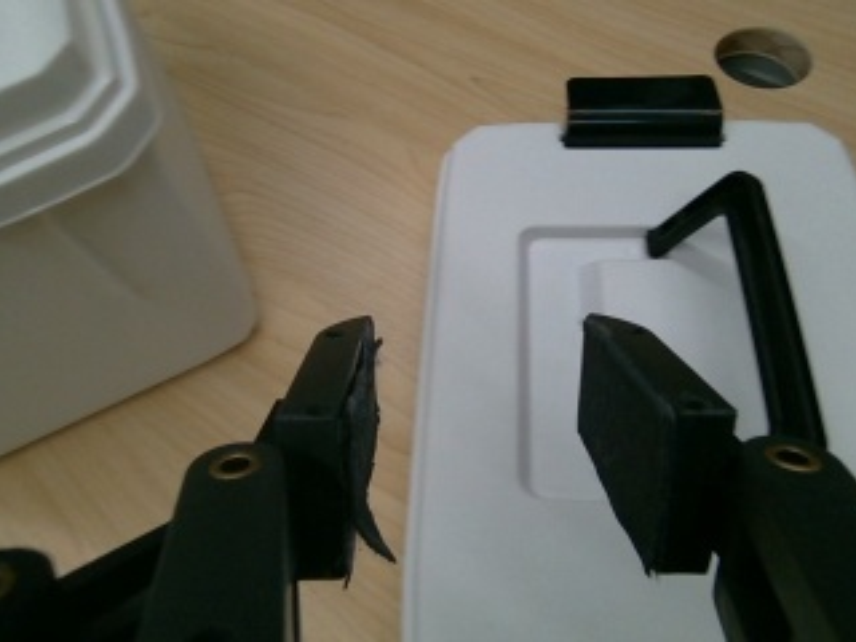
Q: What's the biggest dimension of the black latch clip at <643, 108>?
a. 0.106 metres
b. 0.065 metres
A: b
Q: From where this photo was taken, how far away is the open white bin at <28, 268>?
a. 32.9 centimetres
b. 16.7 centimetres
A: b
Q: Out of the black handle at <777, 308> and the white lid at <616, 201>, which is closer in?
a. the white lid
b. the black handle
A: b
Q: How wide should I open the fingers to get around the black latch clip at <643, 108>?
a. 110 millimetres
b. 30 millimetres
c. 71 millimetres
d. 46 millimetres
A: b
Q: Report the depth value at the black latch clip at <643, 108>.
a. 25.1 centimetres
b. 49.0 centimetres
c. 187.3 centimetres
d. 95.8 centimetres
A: a
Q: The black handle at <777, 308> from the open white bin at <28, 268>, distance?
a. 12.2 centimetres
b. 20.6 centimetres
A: b
